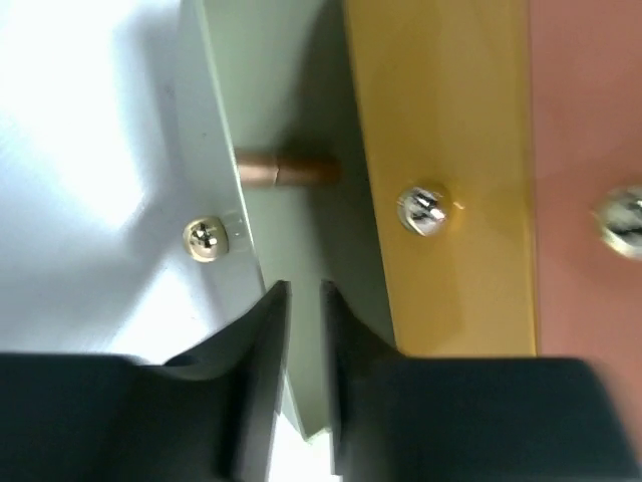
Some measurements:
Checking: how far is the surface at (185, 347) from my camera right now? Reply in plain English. Estimated at 25 cm.
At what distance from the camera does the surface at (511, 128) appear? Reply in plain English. The surface at (511, 128) sits about 13 cm away.
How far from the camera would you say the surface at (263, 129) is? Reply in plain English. That's 24 cm.
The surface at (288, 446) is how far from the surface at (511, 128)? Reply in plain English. Around 28 cm.
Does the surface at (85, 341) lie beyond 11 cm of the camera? Yes
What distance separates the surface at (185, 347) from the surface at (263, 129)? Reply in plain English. About 15 cm, straight-line.
